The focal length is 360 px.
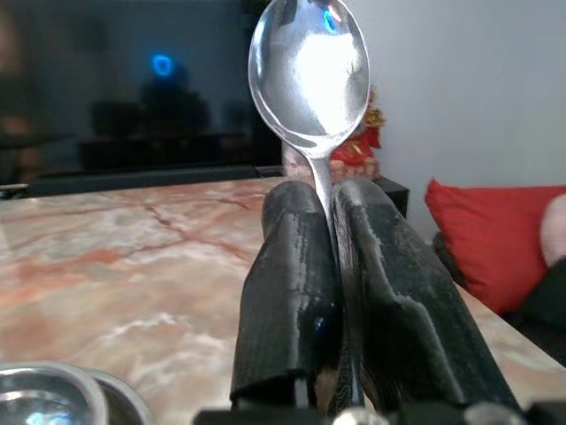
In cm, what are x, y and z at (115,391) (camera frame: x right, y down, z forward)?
(-11.3, 12.1, 23.3)

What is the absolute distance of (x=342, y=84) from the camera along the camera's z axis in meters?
0.115

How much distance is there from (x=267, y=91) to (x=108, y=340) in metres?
0.311

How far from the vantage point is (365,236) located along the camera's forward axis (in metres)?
0.070

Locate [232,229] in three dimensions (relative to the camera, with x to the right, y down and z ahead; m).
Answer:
(-0.087, 0.033, 0.576)

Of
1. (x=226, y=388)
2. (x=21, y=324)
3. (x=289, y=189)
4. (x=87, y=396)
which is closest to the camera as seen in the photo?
(x=289, y=189)

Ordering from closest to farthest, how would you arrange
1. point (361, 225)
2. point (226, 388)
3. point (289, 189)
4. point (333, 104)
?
point (361, 225)
point (289, 189)
point (333, 104)
point (226, 388)

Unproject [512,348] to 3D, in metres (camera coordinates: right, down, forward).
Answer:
(0.203, 0.125, 0.318)

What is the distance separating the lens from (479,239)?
2.766 ft

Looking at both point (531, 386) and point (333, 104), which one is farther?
point (531, 386)

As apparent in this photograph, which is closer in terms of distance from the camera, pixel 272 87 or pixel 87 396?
pixel 272 87

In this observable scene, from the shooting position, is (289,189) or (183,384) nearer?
(289,189)

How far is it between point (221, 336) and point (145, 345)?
69 millimetres

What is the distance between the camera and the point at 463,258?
84.3cm

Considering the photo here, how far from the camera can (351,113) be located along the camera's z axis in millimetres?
116

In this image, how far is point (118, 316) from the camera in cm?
36.3

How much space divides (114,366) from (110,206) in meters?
0.489

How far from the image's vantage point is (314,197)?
0.091 metres

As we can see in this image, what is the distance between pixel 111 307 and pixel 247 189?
18.84 inches

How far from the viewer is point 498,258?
0.819 m

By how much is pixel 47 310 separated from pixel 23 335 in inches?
1.58

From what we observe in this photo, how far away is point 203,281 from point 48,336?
6.35 inches

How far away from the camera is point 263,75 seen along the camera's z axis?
4.51 inches
